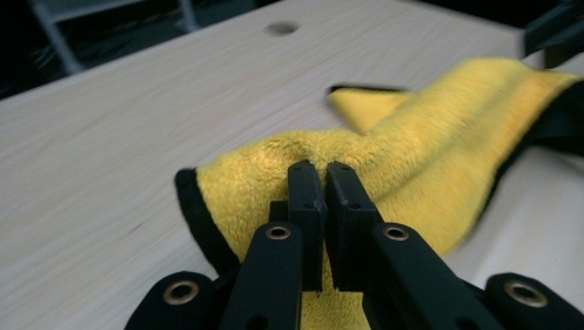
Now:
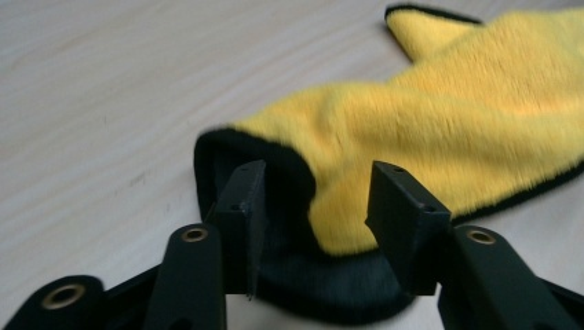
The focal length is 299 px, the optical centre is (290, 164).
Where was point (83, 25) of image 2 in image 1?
[96, 112]
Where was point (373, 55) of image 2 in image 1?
[318, 124]
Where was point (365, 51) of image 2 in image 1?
[312, 121]
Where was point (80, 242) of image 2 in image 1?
[92, 277]
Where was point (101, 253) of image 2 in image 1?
[107, 284]
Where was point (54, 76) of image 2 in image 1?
[73, 153]
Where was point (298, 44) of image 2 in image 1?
[260, 119]
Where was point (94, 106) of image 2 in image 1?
[103, 175]
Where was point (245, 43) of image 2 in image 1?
[220, 120]
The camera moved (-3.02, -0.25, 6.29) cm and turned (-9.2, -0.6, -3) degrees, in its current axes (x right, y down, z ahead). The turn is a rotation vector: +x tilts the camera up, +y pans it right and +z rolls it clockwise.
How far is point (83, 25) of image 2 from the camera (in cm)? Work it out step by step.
Same point in image 1: (96, 112)
Lens distortion: small
Corrected for the turn = (96, 112) rotated by (9.2, 0.6, 3) degrees = (96, 51)
Parallax in y = 51 - 25 = 26 px
Pixels from centre = 51 - 164 = -113 px
Depth = (focal length · move down - pixels from centre · move ahead) / parallax = (299 · (-0.25) - (-113) · 6.29) / 26 = (-74.75 - (-710.77)) / 26 = 636.02 / 26 = 24.5 cm
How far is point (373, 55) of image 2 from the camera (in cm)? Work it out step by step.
Same point in image 1: (318, 124)
Lens distortion: small
Corrected for the turn = (318, 124) rotated by (9.2, 0.6, 3) degrees = (326, 75)
Parallax in x = 326 - 373 = -47 px
Pixels from centre = 326 - 290 = 36 px
Depth = (focal length · move right - pixels from centre · move ahead) / parallax = (299 · (-3.02) - 36 · 6.29) / (-47) = (-902.98 - 226.44) / (-47) = -1129.42 / (-47) = 24.0 cm
